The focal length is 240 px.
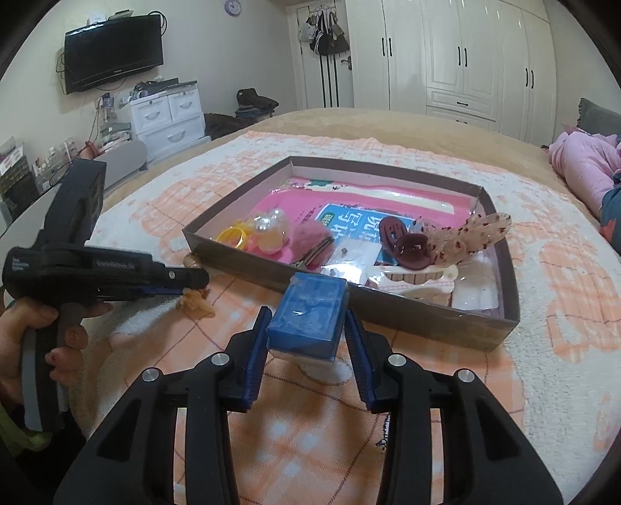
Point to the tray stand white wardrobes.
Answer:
(466,58)

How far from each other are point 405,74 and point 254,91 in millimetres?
1562

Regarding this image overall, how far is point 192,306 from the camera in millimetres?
181

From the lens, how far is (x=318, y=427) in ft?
0.351

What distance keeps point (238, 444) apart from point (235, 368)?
7.2cm

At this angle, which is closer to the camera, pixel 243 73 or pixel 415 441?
pixel 415 441

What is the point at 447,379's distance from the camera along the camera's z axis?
0.066 metres

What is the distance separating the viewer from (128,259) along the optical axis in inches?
4.53

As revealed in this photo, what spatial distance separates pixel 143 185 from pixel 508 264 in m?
0.672

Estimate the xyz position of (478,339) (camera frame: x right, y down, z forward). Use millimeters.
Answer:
(115, 57, 124)

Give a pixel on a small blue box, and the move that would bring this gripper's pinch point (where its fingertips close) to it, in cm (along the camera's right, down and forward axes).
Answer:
[311, 311], offset (0.0, -1.2, -2.7)

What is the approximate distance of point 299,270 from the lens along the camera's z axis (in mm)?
159

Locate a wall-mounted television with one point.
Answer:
(113,51)

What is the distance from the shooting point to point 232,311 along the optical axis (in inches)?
7.01

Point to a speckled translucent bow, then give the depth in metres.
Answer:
(477,233), 0.150 metres

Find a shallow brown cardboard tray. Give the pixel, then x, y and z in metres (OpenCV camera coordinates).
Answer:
(408,311), at (0.062, 0.035, 0.137)

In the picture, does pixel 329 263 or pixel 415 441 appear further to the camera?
pixel 329 263

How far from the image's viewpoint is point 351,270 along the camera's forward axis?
7.41 inches

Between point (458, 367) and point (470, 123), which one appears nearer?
point (458, 367)

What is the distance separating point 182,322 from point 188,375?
0.384 feet

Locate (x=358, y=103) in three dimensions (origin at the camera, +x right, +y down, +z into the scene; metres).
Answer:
(0.538, -1.635, 2.162)

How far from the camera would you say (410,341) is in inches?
5.81
